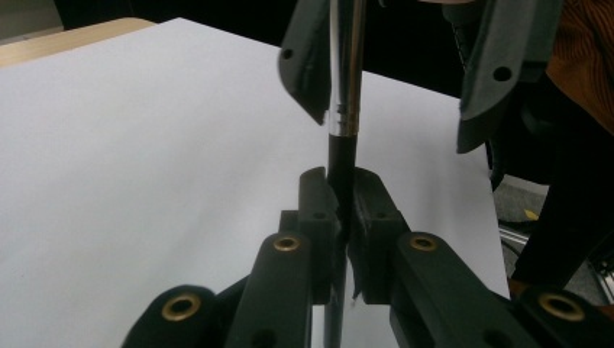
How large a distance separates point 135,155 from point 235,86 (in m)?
0.157

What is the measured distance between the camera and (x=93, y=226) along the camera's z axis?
0.197 m

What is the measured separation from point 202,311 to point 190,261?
14.7cm

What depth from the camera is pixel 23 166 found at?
0.225 metres

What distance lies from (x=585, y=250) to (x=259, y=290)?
0.502m

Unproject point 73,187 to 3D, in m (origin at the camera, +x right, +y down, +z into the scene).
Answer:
(-0.164, 0.010, 0.218)

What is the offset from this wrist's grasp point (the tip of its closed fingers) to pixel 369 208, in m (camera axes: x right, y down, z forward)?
(0.006, 0.001, -0.034)

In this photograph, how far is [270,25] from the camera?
987mm

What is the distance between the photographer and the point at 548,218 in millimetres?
395

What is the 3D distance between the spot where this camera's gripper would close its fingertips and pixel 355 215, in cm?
2.9

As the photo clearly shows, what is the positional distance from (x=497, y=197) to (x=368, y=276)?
1.571 m

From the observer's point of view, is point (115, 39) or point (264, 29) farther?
point (264, 29)

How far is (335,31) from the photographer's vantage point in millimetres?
76

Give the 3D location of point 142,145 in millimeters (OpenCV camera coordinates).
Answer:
(-139, -24, 264)

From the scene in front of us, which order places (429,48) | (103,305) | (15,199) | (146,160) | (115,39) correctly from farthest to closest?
(429,48) > (115,39) > (146,160) > (15,199) > (103,305)

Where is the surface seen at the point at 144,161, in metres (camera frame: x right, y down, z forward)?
(-0.131, -0.010, 0.250)

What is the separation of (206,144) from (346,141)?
22.1 cm

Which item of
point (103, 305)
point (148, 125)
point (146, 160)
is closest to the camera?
point (103, 305)

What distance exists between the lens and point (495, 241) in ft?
0.816

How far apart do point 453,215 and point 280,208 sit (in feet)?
0.482

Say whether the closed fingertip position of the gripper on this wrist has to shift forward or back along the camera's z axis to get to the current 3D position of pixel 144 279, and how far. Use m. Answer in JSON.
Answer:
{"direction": "forward", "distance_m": 0.064}

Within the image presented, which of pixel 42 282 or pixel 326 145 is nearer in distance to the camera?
pixel 42 282

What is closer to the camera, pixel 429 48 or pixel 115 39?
pixel 115 39

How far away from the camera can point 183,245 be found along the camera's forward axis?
19.8 centimetres

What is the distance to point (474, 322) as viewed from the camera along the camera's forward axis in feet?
0.161

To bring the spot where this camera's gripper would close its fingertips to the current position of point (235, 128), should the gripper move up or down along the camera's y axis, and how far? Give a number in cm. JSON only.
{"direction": "up", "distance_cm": 5.2}

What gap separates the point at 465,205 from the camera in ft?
0.907
